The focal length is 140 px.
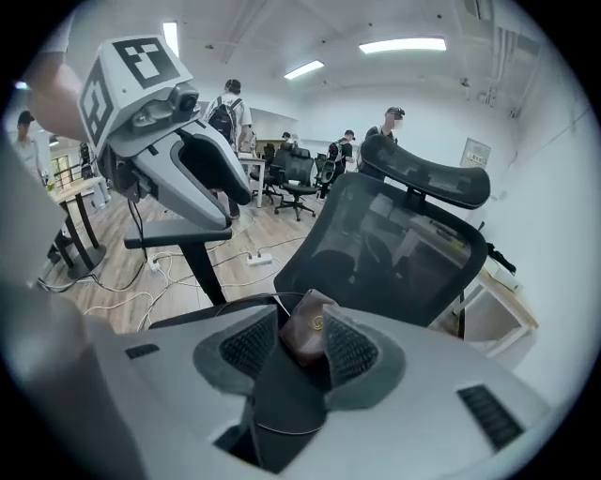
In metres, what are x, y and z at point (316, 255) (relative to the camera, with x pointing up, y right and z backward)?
(-0.056, 0.054, -0.456)

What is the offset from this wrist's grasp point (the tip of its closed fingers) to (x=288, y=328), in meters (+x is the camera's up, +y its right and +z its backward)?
(-0.222, -0.029, -0.281)

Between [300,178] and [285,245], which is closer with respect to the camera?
[285,245]

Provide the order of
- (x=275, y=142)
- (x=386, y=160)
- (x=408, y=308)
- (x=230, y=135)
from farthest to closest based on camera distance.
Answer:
1. (x=275, y=142)
2. (x=230, y=135)
3. (x=386, y=160)
4. (x=408, y=308)

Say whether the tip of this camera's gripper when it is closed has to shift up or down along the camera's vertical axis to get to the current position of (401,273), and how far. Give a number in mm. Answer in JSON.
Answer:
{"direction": "down", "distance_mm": 38}

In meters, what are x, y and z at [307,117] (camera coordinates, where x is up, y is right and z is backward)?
(3.832, 0.225, -3.677)

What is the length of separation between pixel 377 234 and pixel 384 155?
0.765 feet

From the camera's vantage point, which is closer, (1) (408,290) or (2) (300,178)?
(1) (408,290)

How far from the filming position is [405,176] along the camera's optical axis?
0.306 m

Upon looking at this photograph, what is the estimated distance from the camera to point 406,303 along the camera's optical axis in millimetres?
290

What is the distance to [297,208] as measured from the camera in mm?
2171

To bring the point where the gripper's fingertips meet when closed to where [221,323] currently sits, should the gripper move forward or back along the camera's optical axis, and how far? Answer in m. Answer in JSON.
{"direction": "back", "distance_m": 0.038}

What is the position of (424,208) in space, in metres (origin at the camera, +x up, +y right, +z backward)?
(0.086, 0.360, -0.327)

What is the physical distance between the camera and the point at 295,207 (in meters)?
2.196

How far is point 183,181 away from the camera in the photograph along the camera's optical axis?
0.090m

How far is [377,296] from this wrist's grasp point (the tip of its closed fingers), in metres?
0.325

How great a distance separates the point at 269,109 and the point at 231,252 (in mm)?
4520

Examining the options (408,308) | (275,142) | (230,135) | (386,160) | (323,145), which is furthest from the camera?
(275,142)

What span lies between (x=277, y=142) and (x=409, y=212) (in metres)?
5.418

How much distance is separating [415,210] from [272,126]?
17.432ft

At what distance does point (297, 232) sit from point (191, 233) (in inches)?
59.74

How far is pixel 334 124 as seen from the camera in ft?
10.113

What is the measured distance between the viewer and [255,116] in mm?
3544

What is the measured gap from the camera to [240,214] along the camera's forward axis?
6.342ft

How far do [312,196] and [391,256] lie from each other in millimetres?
2986

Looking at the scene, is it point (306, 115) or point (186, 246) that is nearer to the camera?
point (186, 246)

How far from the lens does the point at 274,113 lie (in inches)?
141.64
